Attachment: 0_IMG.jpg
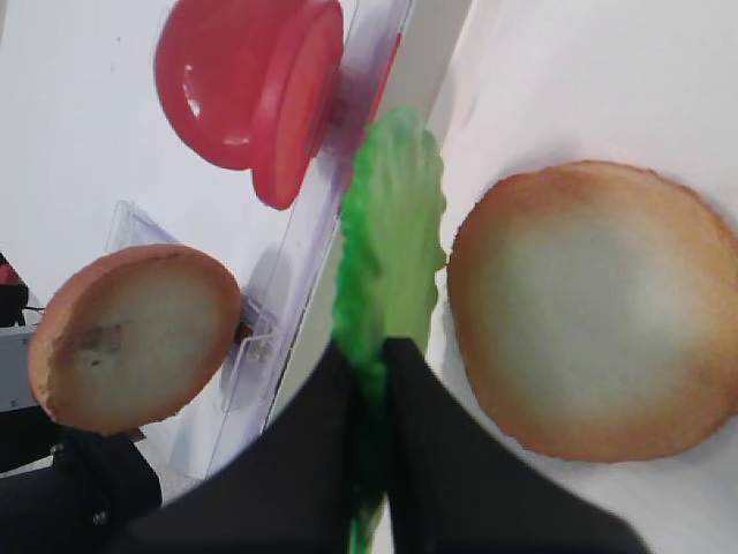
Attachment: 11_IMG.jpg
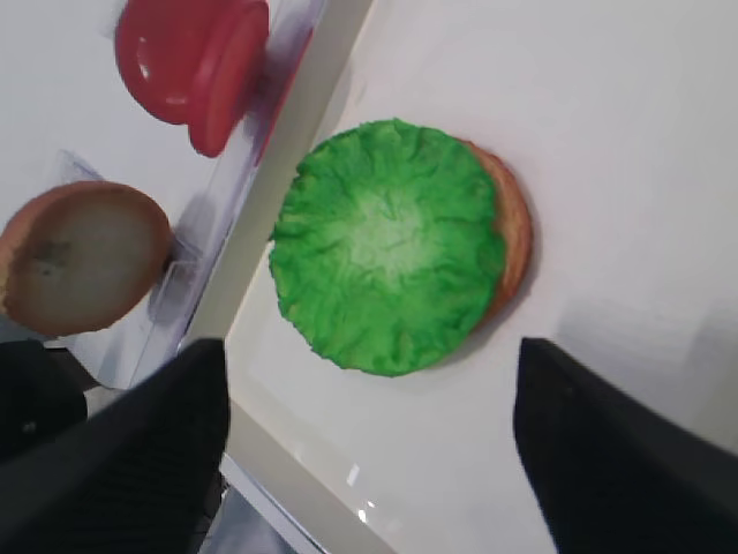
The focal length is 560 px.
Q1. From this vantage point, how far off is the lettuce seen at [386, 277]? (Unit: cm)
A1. 22.7

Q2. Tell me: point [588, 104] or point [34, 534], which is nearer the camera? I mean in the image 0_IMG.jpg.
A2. point [588, 104]

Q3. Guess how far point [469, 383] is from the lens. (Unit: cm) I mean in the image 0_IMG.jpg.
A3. 21.8

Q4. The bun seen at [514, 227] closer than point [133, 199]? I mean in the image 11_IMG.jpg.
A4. yes

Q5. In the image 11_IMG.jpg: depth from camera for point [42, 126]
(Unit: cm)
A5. 43.7

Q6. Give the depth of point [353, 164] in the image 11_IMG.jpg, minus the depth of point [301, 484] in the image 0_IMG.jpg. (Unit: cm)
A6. 16.7

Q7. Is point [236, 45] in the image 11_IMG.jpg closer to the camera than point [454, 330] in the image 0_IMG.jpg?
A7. no

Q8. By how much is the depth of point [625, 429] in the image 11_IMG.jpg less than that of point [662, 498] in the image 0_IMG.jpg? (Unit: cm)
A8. 9.6

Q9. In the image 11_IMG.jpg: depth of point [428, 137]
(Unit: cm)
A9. 22.4

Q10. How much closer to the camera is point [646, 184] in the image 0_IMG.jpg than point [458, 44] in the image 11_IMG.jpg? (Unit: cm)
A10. 10.0

